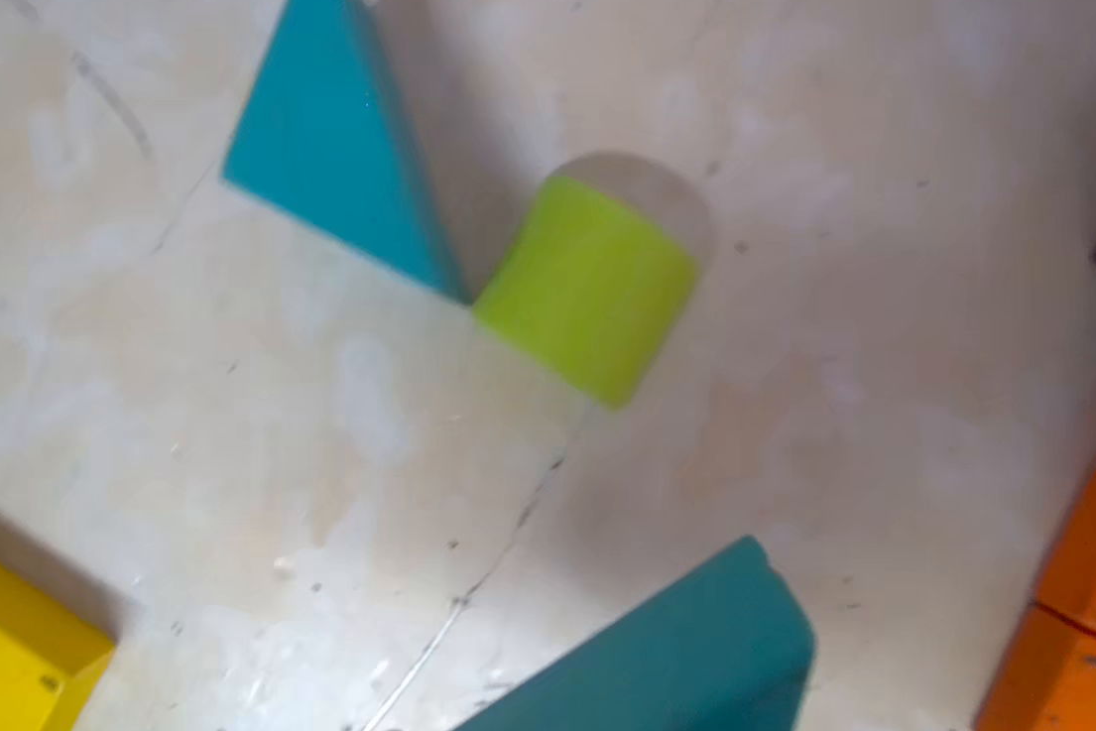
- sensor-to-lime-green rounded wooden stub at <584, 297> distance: 4.7 inches
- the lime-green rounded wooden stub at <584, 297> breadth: 1.3 inches
